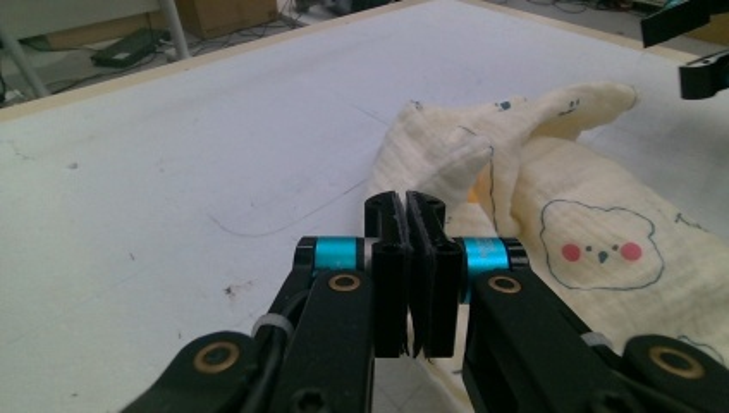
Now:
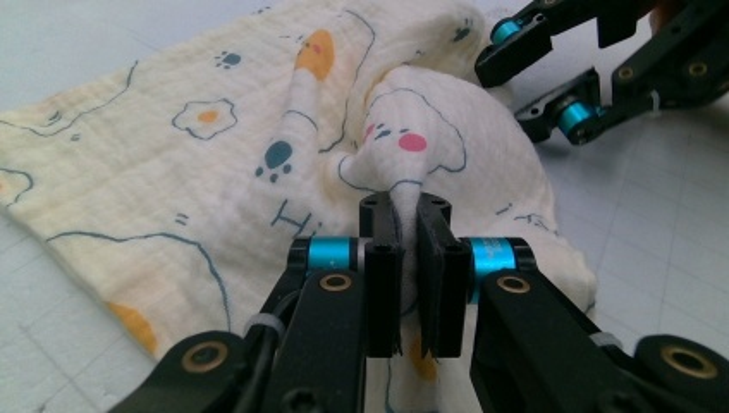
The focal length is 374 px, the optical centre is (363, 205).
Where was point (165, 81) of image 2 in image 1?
[365, 127]
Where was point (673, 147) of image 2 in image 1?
out of view
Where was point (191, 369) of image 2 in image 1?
on the gripper
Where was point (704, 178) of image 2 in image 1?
out of view
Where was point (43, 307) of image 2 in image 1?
hidden
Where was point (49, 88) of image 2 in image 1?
[294, 127]
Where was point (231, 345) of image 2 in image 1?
on the gripper
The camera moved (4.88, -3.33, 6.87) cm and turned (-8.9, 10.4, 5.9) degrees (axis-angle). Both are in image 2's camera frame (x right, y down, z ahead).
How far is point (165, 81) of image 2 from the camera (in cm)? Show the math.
In image 1: (365, 127)
Lens distortion: small
Corrected for the turn = (365, 127) rotated by (8.9, -10.4, -5.9) degrees = (283, 66)
Shift in x = 283 − 165 = 118 px
Pixels from centre = 283 − 363 = -80 px
Depth = (focal length × move right − pixels from centre × move ahead) ÷ shift = (374 × 4.88 − (-80) × 6.87) ÷ 118 = (1825.12 − (-549.6)) ÷ 118 = 2374.72 ÷ 118 = 20.1 cm
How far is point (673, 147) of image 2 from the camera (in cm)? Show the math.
In image 1: out of view, so can't triangulate
Depth by eye ≈ 20.4 cm
